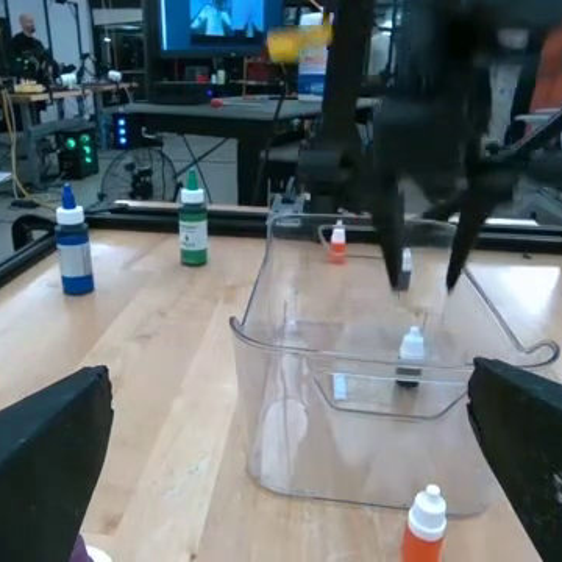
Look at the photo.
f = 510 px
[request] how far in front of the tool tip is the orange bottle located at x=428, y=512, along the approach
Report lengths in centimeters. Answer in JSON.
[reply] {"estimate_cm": 8.8}
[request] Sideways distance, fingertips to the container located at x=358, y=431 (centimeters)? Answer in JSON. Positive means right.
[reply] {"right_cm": 5.5}
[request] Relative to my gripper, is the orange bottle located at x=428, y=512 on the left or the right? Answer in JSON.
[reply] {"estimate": "right"}
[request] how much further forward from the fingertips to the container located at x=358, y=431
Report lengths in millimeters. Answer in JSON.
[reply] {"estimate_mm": 138}
